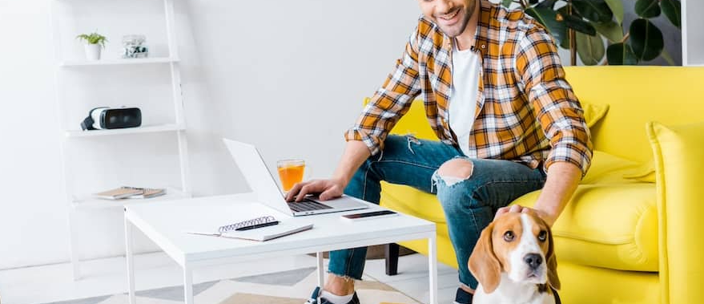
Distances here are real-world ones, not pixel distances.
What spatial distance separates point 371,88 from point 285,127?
0.44 metres

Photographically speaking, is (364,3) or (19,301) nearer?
(19,301)

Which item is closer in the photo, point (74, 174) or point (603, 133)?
point (603, 133)

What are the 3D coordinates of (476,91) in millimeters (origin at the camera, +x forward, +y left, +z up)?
(2287, -317, 155)

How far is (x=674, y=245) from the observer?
1747 mm

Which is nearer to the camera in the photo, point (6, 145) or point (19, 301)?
point (19, 301)

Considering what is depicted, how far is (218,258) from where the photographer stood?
165 centimetres

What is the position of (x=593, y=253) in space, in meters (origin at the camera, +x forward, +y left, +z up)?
(1.94, -0.53, -0.22)

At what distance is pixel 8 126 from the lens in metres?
3.56

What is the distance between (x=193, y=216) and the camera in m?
2.07

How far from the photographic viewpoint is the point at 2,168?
3571 mm

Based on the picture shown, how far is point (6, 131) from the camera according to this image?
3.56 metres

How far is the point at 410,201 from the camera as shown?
2641mm

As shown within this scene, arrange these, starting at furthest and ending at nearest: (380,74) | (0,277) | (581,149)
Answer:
(380,74)
(0,277)
(581,149)

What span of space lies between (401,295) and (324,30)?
1563 millimetres

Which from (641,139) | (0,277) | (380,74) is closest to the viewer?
(641,139)

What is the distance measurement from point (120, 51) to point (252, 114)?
1.98 ft

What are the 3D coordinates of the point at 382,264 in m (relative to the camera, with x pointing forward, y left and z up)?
(3.25, -0.11, -0.40)

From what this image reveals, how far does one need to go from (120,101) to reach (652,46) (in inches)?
82.1

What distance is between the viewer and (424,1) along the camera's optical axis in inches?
85.6

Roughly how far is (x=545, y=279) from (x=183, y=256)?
26.3 inches

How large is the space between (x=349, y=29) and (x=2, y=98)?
4.80 ft

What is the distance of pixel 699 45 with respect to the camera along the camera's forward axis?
3034mm
